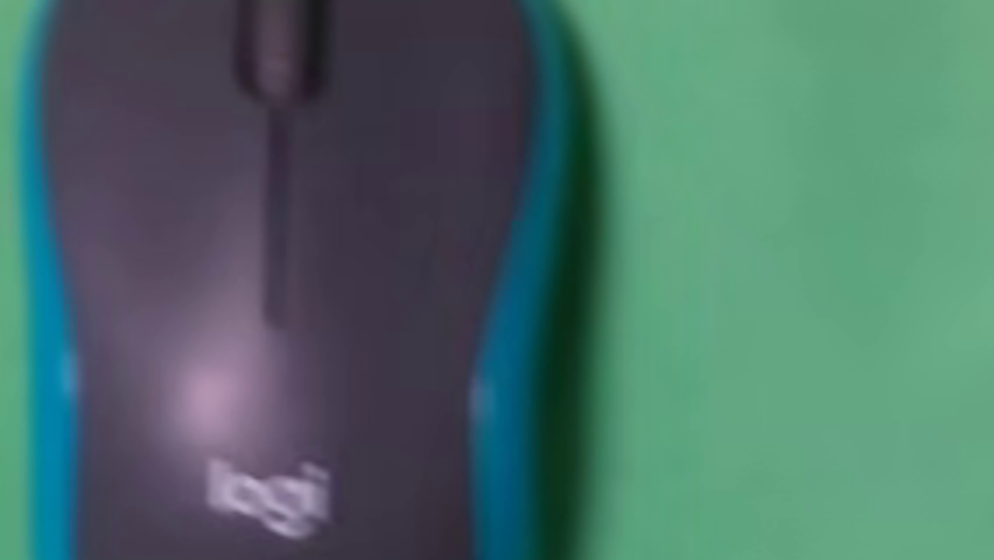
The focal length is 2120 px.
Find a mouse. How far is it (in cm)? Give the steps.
Position in the image: (299, 96)
Opposite edges: (33, 315), (547, 315)
Size in pixels = 547 - 33 = 514 px
Actual size ≈ 5.4 cm
Depth = focal length * actual size / size in pixels = 2120 * 5.4 / 514 = 22.3 cm
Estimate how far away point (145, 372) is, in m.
0.22
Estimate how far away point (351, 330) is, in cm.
21.6
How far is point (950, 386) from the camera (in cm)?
25.0
